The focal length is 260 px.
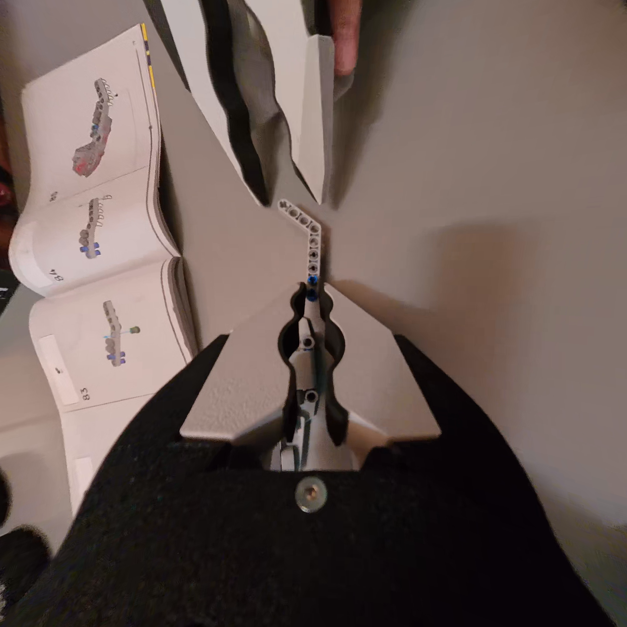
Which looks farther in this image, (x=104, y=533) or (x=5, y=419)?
(x=5, y=419)

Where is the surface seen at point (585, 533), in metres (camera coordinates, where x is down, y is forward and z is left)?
(0.109, 0.131, -0.135)

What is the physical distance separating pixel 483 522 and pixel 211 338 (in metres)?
0.170

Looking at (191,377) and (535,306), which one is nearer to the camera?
(191,377)

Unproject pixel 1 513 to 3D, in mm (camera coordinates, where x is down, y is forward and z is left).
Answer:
(158, 208, 247)

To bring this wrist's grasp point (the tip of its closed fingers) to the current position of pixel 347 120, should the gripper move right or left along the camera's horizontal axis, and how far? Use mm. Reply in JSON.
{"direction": "right", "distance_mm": 22}

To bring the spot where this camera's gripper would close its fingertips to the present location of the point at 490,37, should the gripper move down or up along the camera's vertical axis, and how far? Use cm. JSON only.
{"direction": "up", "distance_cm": 14.4}

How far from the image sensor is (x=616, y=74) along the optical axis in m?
0.137

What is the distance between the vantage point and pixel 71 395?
198 millimetres

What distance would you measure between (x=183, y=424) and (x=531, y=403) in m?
0.166

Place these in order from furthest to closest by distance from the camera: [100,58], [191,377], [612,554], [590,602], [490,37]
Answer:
[100,58] → [490,37] → [612,554] → [191,377] → [590,602]

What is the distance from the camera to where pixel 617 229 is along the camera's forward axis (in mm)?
134

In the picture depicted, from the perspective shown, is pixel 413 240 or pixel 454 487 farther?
pixel 413 240

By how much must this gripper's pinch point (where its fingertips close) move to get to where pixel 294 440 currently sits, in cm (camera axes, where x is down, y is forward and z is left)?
(9.0, 0.3, 1.2)

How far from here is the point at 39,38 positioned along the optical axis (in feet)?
0.755

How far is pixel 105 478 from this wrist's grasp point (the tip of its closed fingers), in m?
0.117

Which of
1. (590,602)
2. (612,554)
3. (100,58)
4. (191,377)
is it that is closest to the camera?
(590,602)

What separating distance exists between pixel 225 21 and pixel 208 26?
0.011 metres

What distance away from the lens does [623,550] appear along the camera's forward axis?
0.418 feet

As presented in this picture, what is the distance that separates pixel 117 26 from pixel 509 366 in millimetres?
376

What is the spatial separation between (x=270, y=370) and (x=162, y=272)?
134 mm

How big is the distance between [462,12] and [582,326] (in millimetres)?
192

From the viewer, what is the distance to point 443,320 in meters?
0.150

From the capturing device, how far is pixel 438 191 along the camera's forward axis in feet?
0.505

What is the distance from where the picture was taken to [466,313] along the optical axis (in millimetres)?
148

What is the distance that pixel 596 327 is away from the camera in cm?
13.4

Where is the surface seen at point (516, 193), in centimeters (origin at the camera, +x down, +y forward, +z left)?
(-6.6, 14.5, -11.2)
